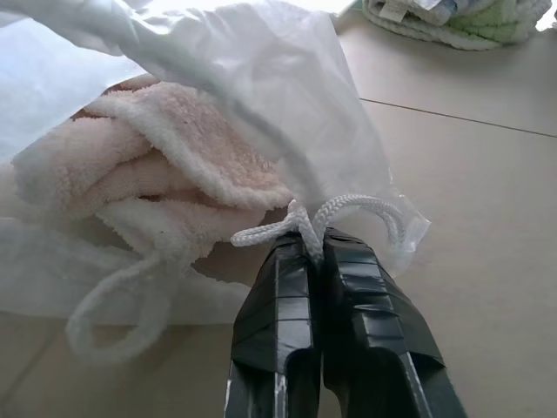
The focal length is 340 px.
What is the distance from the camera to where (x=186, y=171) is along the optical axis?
10.8cm

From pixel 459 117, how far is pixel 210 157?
0.239 metres

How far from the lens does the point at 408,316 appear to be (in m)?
0.061

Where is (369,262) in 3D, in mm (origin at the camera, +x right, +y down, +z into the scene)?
(19, 11, 70)

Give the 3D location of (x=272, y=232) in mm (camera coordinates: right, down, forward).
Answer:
(-1, 6, 89)

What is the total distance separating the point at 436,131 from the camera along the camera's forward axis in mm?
266

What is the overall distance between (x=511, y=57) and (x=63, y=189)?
418 millimetres

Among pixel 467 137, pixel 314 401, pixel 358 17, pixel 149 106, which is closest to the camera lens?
pixel 314 401

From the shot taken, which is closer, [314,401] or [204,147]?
[314,401]

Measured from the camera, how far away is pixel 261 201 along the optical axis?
0.133 meters

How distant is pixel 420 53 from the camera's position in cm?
34.8

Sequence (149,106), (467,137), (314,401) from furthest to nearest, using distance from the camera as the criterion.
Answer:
(467,137) > (149,106) > (314,401)

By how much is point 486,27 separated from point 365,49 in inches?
4.61

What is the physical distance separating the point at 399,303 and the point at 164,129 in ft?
0.272

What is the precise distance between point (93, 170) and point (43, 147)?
0.016 metres

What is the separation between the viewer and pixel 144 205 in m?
0.122

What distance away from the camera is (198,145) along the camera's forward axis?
114mm

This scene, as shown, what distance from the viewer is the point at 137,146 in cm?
11.5

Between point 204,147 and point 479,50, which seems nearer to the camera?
point 204,147

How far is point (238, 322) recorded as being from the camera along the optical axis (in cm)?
6.4

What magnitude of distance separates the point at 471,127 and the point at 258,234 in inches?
9.74

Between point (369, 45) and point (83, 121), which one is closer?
point (83, 121)

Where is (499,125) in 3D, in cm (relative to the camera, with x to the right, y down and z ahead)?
(18.0, -6.7, 27.2)
